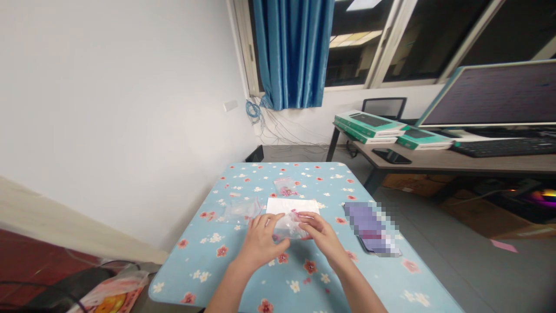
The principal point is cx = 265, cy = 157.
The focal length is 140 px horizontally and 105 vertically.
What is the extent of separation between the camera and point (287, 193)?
1.679ft

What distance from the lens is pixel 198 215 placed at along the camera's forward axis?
1.556ft

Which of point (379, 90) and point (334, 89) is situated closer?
point (379, 90)

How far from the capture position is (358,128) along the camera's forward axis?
0.837 metres

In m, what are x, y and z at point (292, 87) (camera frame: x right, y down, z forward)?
(0.319, -1.110, 1.656)

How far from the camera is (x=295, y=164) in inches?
27.62

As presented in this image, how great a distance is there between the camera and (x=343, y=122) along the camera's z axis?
3.317ft

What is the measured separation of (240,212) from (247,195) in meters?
0.092

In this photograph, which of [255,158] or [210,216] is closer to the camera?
[210,216]

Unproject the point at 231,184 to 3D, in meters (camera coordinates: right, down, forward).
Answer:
(-0.146, 0.156, 0.604)

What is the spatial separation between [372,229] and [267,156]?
1.783 metres

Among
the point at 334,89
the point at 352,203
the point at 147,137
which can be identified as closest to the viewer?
the point at 352,203

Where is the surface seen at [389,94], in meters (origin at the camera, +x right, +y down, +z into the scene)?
(1.503, -1.013, 1.684)

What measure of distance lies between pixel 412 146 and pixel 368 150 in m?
0.199

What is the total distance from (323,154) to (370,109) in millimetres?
979

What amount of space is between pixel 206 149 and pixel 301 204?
69.8 cm

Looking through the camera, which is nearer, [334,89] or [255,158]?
[255,158]

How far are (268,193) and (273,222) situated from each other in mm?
224

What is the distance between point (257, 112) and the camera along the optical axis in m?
1.919

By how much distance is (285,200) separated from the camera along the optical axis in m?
0.492

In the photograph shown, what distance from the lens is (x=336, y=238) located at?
277 mm

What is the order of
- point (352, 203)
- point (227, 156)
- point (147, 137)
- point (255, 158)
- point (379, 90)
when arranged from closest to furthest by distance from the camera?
point (352, 203), point (147, 137), point (227, 156), point (255, 158), point (379, 90)

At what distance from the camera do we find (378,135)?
0.715m
